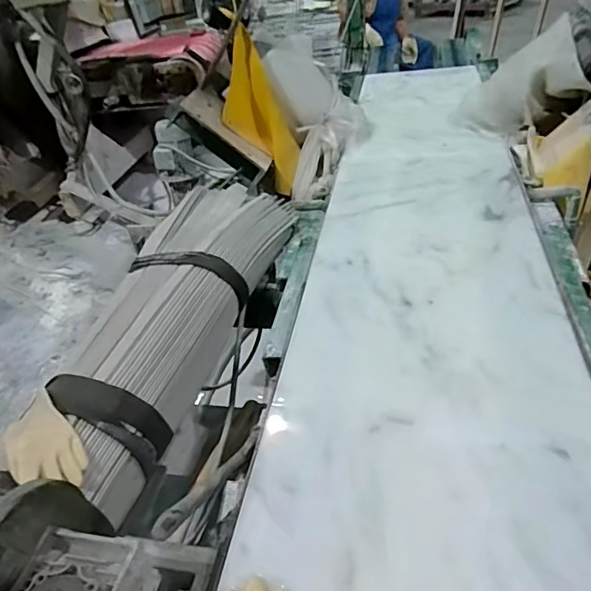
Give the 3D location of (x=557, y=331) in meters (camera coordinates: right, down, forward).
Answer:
(0.410, 0.056, 0.760)

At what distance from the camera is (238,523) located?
0.595 metres

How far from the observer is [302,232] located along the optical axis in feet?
4.129

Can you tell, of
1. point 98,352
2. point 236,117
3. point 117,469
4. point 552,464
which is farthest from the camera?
point 236,117

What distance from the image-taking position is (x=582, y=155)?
3.983ft

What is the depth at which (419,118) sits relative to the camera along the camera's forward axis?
5.276 feet

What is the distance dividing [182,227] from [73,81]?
68.46 inches

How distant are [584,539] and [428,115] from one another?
1.392 meters

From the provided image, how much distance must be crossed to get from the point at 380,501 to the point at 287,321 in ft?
1.255

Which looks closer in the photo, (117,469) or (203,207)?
(117,469)

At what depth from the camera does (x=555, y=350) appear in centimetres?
72.9

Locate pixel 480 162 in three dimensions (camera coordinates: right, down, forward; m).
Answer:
(0.489, -0.351, 1.282)

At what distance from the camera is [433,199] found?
116.2cm

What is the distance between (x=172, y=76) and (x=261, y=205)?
166.7cm

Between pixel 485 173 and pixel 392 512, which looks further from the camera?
pixel 485 173

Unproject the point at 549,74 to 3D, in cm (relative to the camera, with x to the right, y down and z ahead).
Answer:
(65.8, -57.3, 126.0)

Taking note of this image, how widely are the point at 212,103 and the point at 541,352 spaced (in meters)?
1.123

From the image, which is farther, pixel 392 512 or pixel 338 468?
pixel 338 468

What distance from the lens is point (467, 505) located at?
0.572 m

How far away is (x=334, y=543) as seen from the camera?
0.559 metres

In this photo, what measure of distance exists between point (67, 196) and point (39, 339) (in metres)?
0.930

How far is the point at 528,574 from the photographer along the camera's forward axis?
51.1 centimetres

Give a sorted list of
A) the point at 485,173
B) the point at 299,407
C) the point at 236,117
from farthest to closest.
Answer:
the point at 236,117, the point at 485,173, the point at 299,407
